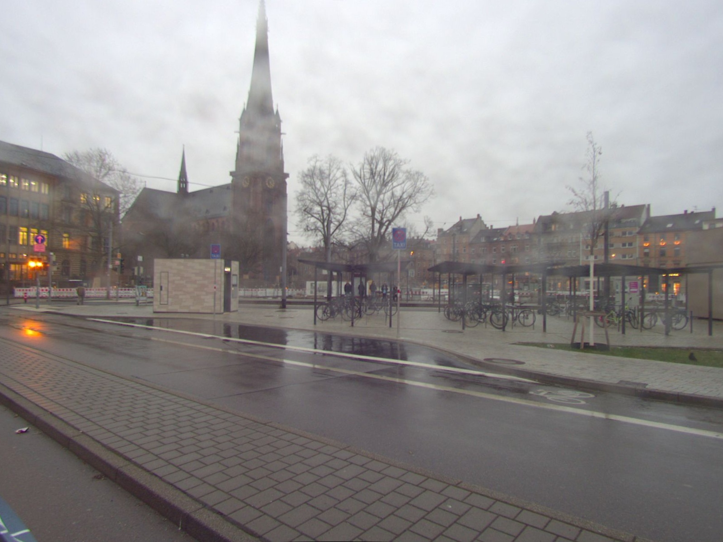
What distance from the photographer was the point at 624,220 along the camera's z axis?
480 inches

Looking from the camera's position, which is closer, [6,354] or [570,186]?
[6,354]

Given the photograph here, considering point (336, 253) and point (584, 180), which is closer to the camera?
point (584, 180)

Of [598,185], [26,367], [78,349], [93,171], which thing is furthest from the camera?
[93,171]

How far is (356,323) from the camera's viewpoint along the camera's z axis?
1955cm

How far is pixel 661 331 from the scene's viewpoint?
1786 cm

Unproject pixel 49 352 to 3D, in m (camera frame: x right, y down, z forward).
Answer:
(-6.44, 1.62, 8.99)

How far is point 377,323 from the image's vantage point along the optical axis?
19521mm

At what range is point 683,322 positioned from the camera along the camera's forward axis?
716 inches

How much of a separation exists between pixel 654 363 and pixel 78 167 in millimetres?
75056

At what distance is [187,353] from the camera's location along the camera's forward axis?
74.5 ft

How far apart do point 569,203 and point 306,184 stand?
180 feet

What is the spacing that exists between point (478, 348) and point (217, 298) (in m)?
15.2

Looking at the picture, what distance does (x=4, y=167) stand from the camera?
222ft

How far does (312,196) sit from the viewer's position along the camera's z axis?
70676mm

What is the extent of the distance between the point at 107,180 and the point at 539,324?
66.1m

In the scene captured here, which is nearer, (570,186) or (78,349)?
(78,349)

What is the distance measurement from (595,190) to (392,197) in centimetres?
5823

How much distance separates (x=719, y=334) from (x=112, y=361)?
4114 centimetres

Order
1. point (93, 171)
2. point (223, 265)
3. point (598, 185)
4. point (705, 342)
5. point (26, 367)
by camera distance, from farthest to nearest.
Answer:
point (93, 171) > point (223, 265) > point (705, 342) > point (598, 185) > point (26, 367)

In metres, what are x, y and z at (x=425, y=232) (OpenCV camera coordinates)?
(9.19, -5.42, 65.31)

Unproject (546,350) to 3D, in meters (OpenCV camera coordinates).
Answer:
(4.74, 1.97, 11.81)

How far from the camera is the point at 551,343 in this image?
1425 cm
